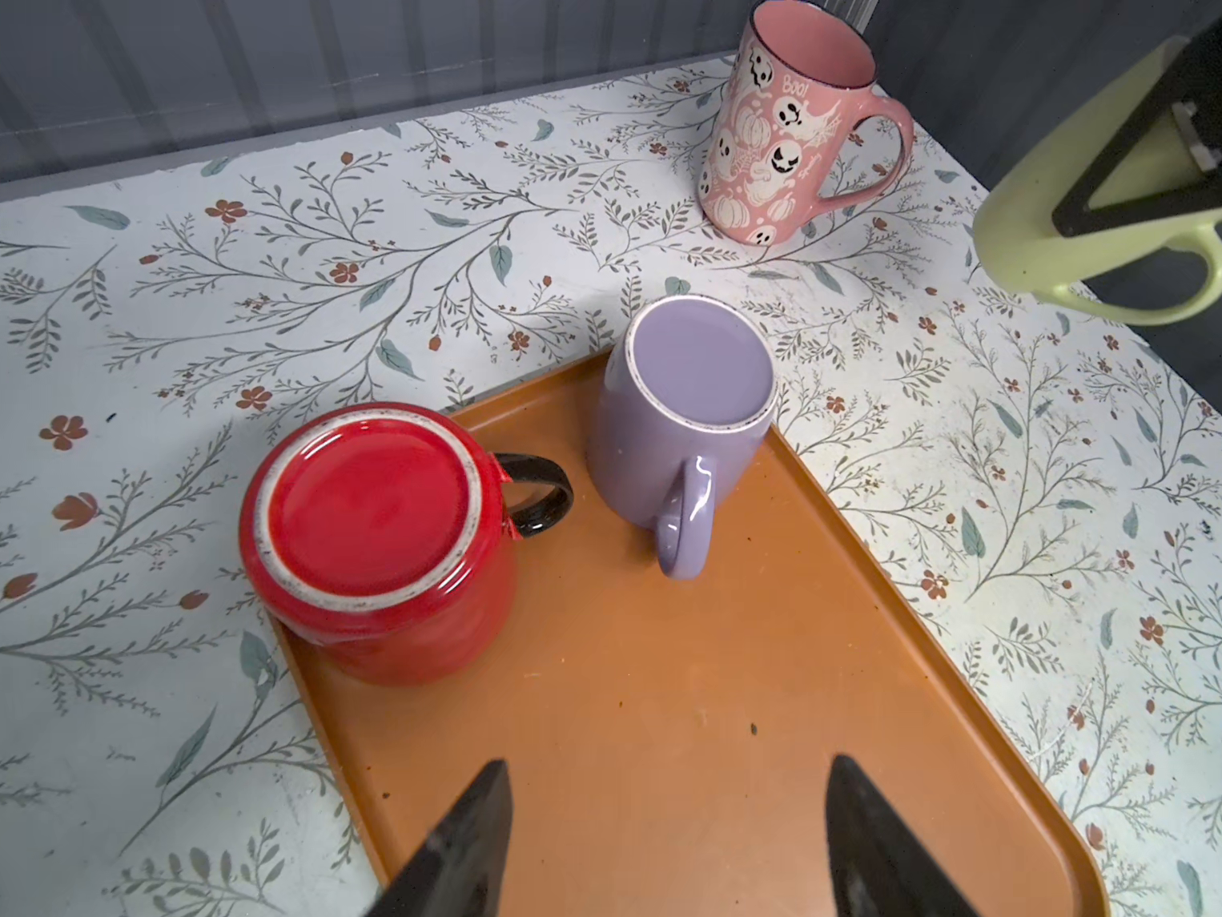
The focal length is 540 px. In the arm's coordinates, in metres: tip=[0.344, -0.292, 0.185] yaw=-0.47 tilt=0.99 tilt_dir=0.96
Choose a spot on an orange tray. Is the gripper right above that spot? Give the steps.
Orange tray: pixel (669, 705)
Spot straight below the gripper: (580, 800)
Error right in the image ≈ 0.040 m
Error up in the image ≈ 0.037 m
Image right, in the arm's axes = (cos(yaw), sin(yaw)) = (cos(-0.47), sin(-0.47)) = (0.892, -0.453)
Image up, in the arm's axes = (-sin(yaw), cos(yaw)) = (0.453, 0.892)
Move = error right × image right + error up × image up = 0.040 × (0.892, -0.453) + 0.037 × (0.453, 0.892) = (0.052, 0.015) m
Goal = tip + move = (0.344, -0.292) + (0.052, 0.015) = (0.396, -0.277) m
Length of the move = √(0.052² + 0.015²) = 0.054 m
Lined up (within 0.02 m)? 0.054 ≥ 0.02, so no
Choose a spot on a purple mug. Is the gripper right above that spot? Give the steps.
Purple mug: pixel (685, 408)
Spot straight below the gripper: (580, 800)
Error right in the image ≈ 0.027 m
Error up in the image ≈ 0.136 m
Image right, in the arm's axes = (cos(yaw), sin(yaw)) = (cos(-0.47), sin(-0.47)) = (0.892, -0.453)
Image up, in the arm's axes = (-sin(yaw), cos(yaw)) = (0.453, 0.892)
Move = error right × image right + error up × image up = 0.027 × (0.892, -0.453) + 0.136 × (0.453, 0.892) = (0.086, 0.109) m
Goal = tip + move = (0.344, -0.292) + (0.086, 0.109) = (0.430, -0.183) m
Length of the move = √(0.086² + 0.109²) = 0.139 m
Lined up (within 0.02 m)? 0.139 ≥ 0.02, so no
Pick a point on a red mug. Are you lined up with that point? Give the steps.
Red mug: pixel (381, 528)
Spot straight below the gripper: (580, 800)
Error right in the image ≈ -0.080 m
Error up in the image ≈ 0.075 m
Image right, in the arm's axes = (cos(yaw), sin(yaw)) = (cos(-0.47), sin(-0.47)) = (0.892, -0.453)
Image up, in the arm's axes = (-sin(yaw), cos(yaw)) = (0.453, 0.892)
Move = error right × image right + error up × image up = -0.080 × (0.892, -0.453) + 0.075 × (0.453, 0.892) = (-0.037, 0.103) m
Goal = tip + move = (0.344, -0.292) + (-0.037, 0.103) = (0.307, -0.189) m
Length of the move = √((-0.037)² + 0.103²) = 0.109 m
Lined up (within 0.02 m)? 0.109 ≥ 0.02, so no
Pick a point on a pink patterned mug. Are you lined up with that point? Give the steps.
Pink patterned mug: pixel (797, 91)
Spot straight below the gripper: (580, 800)
Error right in the image ≈ 0.092 m
Error up in the image ≈ 0.342 m
Image right, in the arm's axes = (cos(yaw), sin(yaw)) = (cos(-0.47), sin(-0.47)) = (0.892, -0.453)
Image up, in the arm's axes = (-sin(yaw), cos(yaw)) = (0.453, 0.892)
Move = error right × image right + error up × image up = 0.092 × (0.892, -0.453) + 0.342 × (0.453, 0.892) = (0.237, 0.263) m
Goal = tip + move = (0.344, -0.292) + (0.237, 0.263) = (0.581, -0.029) m
Length of the move = √(0.237² + 0.263²) = 0.354 m
Lined up (within 0.02 m)? 0.354 ≥ 0.02, so no
